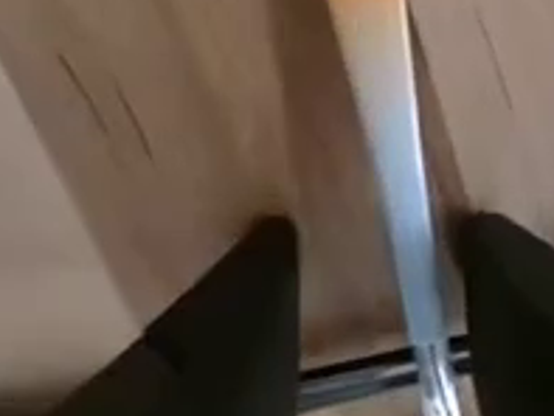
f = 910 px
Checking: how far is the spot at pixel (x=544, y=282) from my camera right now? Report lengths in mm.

85 mm

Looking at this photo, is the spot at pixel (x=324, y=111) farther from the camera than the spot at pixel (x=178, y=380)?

yes

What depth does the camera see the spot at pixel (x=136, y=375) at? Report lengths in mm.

69 mm

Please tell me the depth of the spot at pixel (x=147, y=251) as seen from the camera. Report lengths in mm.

99 mm

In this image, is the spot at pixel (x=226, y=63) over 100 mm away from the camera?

no

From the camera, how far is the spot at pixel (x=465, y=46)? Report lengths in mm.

85 mm

